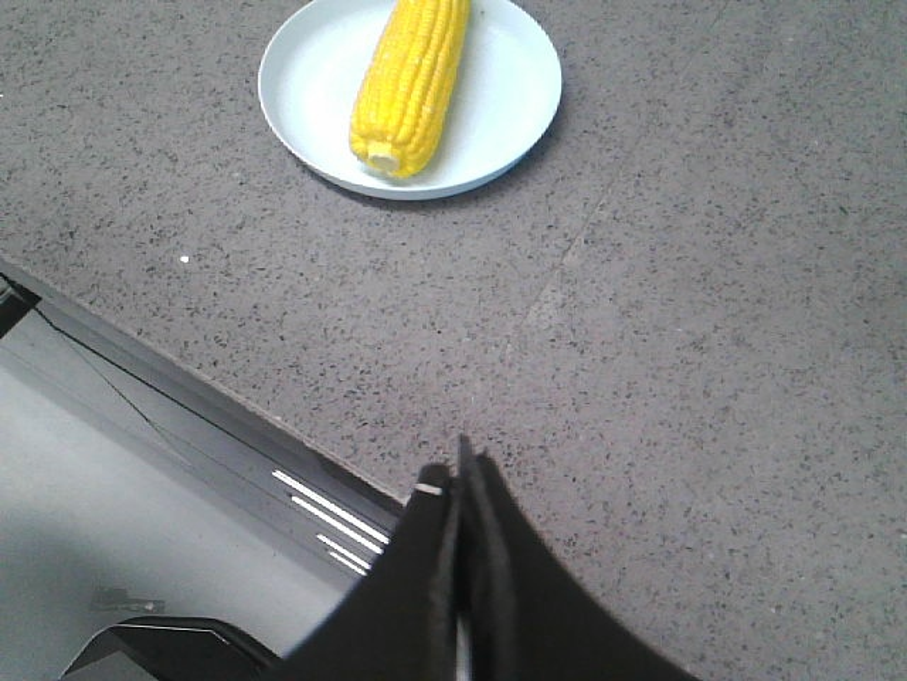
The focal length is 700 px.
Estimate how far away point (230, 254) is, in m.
0.39
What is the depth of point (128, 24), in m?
0.47
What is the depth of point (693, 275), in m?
0.38
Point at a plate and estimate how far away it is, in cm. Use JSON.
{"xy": [316, 57], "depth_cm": 45.7}
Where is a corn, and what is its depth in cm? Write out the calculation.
Pixel: (411, 78)
Edges: (367, 71), (450, 93)
Size in the image = sqrt((450 - 367)^2 + (93 - 71)^2) = 86 px
Actual size: about 4.9 cm
Depth = focal length * actual size / size in the image = 700 * 4.9 / 86 = 39.9 cm
